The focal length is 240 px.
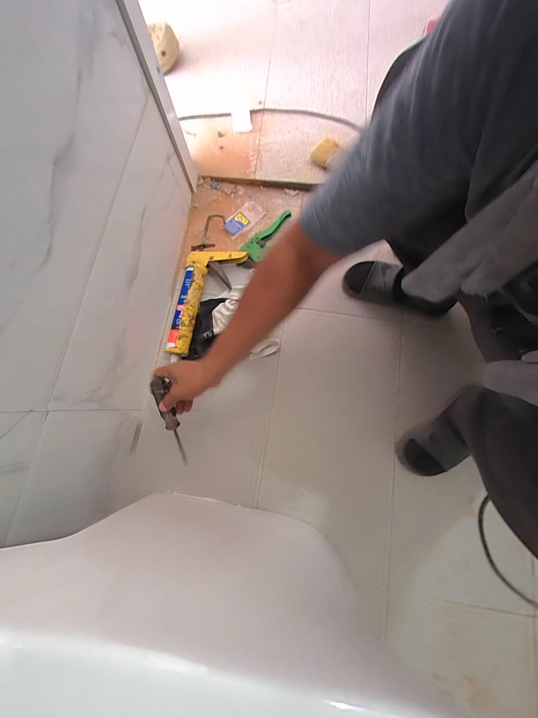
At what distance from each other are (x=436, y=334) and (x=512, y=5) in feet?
1.971

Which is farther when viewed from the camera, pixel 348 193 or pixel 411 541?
pixel 411 541

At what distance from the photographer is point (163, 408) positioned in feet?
1.456

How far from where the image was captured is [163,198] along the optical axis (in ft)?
1.974

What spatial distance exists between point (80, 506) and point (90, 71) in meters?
0.812

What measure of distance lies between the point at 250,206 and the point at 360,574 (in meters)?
0.946

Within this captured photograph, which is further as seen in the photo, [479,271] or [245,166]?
[245,166]

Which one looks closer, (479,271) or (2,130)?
(479,271)

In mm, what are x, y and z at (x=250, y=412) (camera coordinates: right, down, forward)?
(-44, 131, 589)

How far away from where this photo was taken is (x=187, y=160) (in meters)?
0.650

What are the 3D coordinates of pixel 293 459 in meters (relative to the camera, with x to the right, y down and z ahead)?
(0.058, 0.236, 0.568)

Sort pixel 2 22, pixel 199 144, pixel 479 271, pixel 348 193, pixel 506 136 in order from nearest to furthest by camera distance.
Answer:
pixel 506 136 < pixel 479 271 < pixel 348 193 < pixel 2 22 < pixel 199 144

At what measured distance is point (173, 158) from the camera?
1.887 feet

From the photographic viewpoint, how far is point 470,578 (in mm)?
525

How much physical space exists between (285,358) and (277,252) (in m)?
0.315

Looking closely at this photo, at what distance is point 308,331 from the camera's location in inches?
24.81

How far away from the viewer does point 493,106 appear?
15.0cm

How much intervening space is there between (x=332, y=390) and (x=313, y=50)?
3.702ft

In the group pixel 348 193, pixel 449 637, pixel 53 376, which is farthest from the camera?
pixel 449 637

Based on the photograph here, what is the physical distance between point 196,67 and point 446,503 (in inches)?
60.25

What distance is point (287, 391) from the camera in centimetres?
59.8

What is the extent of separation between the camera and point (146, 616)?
0.213m

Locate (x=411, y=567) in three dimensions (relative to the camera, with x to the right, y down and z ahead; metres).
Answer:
(0.312, 0.455, 0.529)
